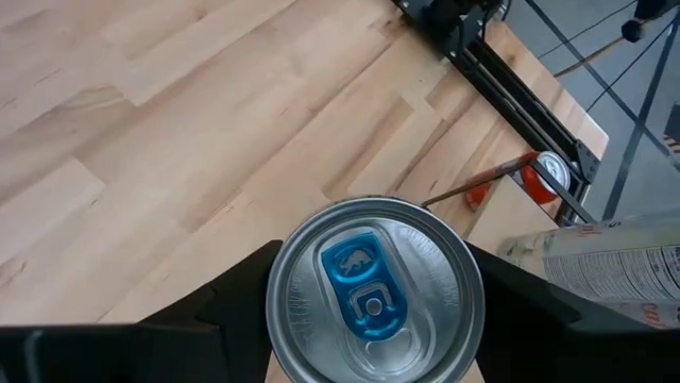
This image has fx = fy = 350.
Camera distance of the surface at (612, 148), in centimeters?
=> It's 208.8 cm away.
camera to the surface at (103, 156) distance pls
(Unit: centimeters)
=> I'd estimate 34.7 cm.
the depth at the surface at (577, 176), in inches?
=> It's 23.0 in away.
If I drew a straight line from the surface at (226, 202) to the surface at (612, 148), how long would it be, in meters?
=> I'd say 2.507 m.
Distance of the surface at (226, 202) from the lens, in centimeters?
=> 38.0 cm from the camera.
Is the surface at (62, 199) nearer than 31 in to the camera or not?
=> Yes
